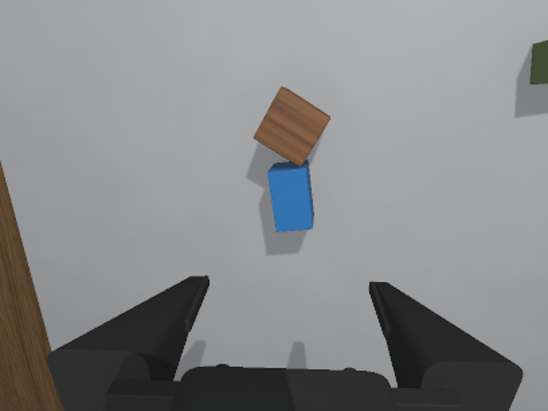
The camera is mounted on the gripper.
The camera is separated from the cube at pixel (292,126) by 23 cm.
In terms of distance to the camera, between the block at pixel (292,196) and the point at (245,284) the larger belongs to the point at (245,284).
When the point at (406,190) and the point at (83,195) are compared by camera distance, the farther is the point at (83,195).
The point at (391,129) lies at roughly 26 cm from the camera.
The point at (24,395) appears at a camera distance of 145 cm.
